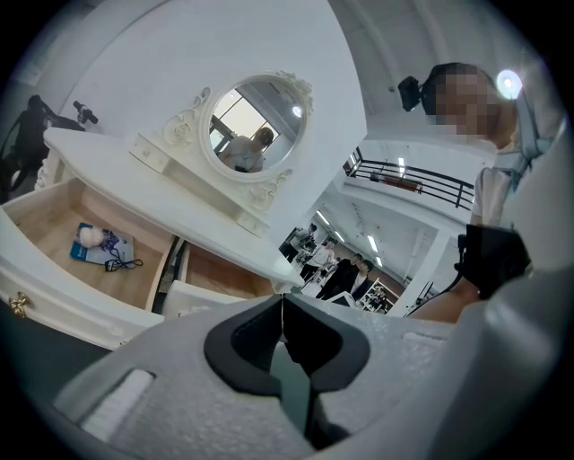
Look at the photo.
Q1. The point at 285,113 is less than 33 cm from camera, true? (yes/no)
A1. No.

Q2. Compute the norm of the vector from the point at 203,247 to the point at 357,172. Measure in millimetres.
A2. About 4122 mm.

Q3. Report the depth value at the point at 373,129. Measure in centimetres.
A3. About 330.6 cm.

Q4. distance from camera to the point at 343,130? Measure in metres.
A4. About 0.835 m.

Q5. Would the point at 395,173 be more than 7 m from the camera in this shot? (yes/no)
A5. No.

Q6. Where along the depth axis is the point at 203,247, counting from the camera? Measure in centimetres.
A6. About 31.0 cm.

